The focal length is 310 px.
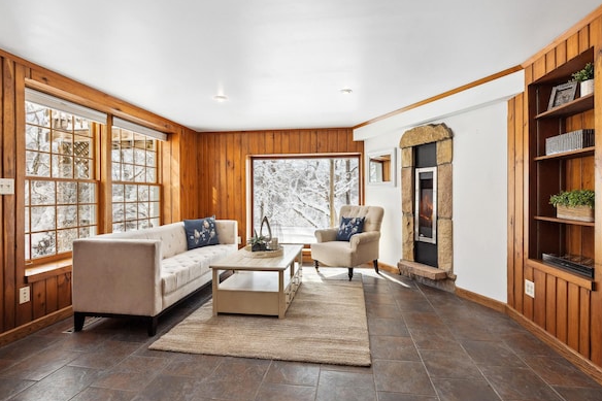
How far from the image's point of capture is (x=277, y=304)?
2886mm

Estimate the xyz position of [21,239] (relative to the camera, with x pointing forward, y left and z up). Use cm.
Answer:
(268, 232, -32)

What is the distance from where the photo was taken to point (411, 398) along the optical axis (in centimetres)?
178

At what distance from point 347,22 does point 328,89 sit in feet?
4.29

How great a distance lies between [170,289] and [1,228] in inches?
53.0

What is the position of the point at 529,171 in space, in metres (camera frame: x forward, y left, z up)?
(2.66, -1.99, 0.25)

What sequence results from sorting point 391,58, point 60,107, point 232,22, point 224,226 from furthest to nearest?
point 224,226 → point 60,107 → point 391,58 → point 232,22

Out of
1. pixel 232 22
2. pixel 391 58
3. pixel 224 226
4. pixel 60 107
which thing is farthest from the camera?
pixel 224 226

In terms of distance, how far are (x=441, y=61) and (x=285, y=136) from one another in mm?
3045

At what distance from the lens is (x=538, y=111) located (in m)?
2.68

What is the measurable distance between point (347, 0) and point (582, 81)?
5.84 ft

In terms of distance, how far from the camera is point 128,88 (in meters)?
3.37

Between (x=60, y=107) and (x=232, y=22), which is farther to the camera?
(x=60, y=107)

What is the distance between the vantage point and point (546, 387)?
1860mm

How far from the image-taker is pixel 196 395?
1.86 m

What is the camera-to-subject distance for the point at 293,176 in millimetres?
5646

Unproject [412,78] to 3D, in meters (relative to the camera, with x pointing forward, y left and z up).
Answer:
(3.09, -1.12, 1.22)

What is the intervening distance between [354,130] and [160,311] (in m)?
3.85

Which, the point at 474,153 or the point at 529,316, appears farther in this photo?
the point at 474,153

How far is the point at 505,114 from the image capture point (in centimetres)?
302

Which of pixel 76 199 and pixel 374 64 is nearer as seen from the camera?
pixel 374 64

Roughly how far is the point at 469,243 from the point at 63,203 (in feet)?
14.3

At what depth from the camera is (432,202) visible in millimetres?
3980
